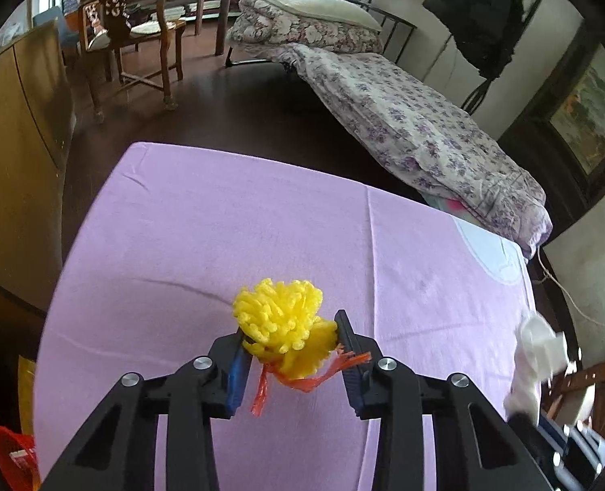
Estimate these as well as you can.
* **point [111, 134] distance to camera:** 80 centimetres.
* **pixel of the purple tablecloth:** [214, 230]
